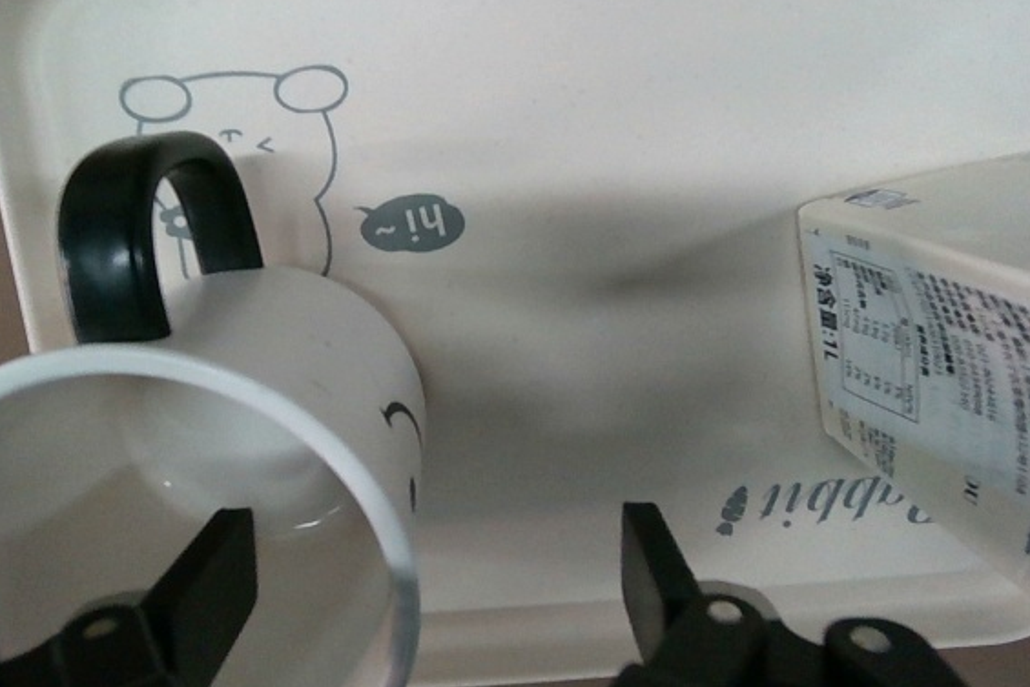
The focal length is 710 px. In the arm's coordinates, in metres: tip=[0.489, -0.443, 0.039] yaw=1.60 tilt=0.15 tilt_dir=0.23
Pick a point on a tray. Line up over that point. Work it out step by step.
Tray: at (542, 121)
Spot straight below the gripper: (445, 440)
Gap right in the image ≈ 0.029 m
Gap up in the image ≈ 0.090 m
Image right, in the arm's axes = (cos(yaw), sin(yaw)) = (cos(1.60), sin(1.60)) = (-0.029, 1.000)
Image up, in the arm's axes = (-sin(yaw), cos(yaw)) = (-1.000, -0.029)
Move = gap right × image right + gap up × image up = 0.029 × (-0.029, 1.000) + 0.090 × (-1.000, -0.029) = (-0.091, 0.026) m
New position = tip + move = (0.489, -0.443) + (-0.091, 0.026) = (0.398, -0.417) m
Distance to move = √((-0.091)² + 0.026²) = 0.095 m
Already lined up (within 0.02 m)? 0.095 ≥ 0.02, so no
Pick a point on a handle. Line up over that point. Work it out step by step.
Handle: at (108, 197)
Spot straight below the gripper: (445, 440)
Gap right in the image ≈ -0.054 m
Gap up in the image ≈ 0.082 m
Image right, in the arm's axes = (cos(yaw), sin(yaw)) = (cos(1.60), sin(1.60)) = (-0.029, 1.000)
Image up, in the arm's axes = (-sin(yaw), cos(yaw)) = (-1.000, -0.029)
Move = gap right × image right + gap up × image up = -0.054 × (-0.029, 1.000) + 0.082 × (-1.000, -0.029) = (-0.080, -0.056) m
New position = tip + move = (0.489, -0.443) + (-0.080, -0.056) = (0.409, -0.499) m
Distance to move = √((-0.080)² + (-0.056)²) = 0.098 m
Already lined up (within 0.02 m)? 0.098 ≥ 0.02, so no
